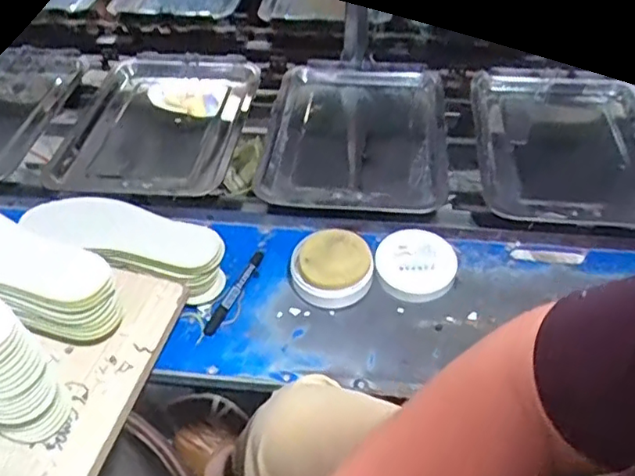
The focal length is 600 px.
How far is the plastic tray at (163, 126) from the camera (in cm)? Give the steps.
Opposite edges: (44, 187), (258, 69)
Actual span across the view ≈ 41.8 cm
Span in the image = √((258 - 44)² + (187 - 69)²) = 244 px
Distance from the camera = focal length × actual span / span in the image = 600 × 41.8 / 244 = 102.8 cm
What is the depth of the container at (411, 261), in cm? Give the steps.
Opposite edges: (374, 265), (458, 265)
Actual span across the view ≈ 10.8 cm
Span in the image = 458 - 374 = 84 px
Distance from the camera = focal length × actual span / span in the image = 600 × 10.8 / 84 = 77.1 cm
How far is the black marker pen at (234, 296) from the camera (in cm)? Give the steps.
Opposite edges: (261, 250), (205, 335)
Actual span across the view ≈ 13.2 cm
Span in the image = √((261 - 205)² + (335 - 250)²) = 102 px
Distance from the camera = focal length × actual span / span in the image = 600 × 13.2 / 102 = 77.6 cm
